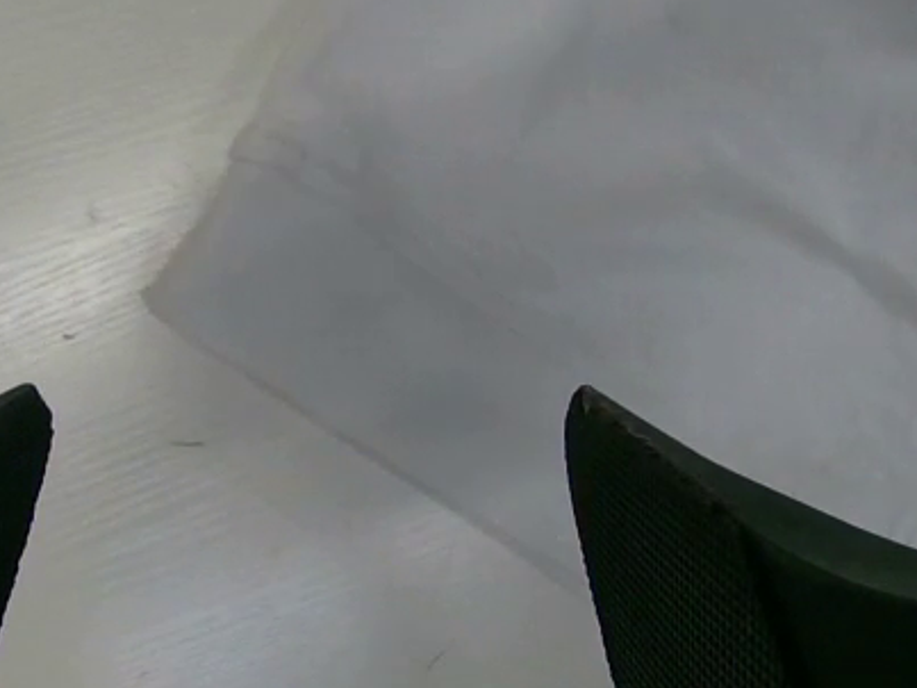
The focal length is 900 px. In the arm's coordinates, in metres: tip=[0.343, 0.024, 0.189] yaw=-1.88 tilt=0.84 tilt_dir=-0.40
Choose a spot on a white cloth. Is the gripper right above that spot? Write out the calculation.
White cloth: pixel (679, 110)
Where the gripper would land: (277, 325)
Gap right in the image ≈ 0.151 m
Gap up in the image ≈ 0.080 m
Image right, in the arm's axes = (cos(yaw), sin(yaw)) = (cos(-1.88), sin(-1.88)) = (-0.304, -0.953)
Image up, in the arm's axes = (-sin(yaw), cos(yaw)) = (0.953, -0.304)
Move = gap right · image right + gap up · image up = 0.151 · (-0.304, -0.953) + 0.080 · (0.953, -0.304) = (0.030, -0.168) m
Goal = tip + move = (0.343, 0.024) + (0.030, -0.168) = (0.373, -0.144) m
Distance to move = √(0.030² + (-0.168)²) = 0.171 m
Lined up (within 0.02 m)? 0.171 ≥ 0.02, so no
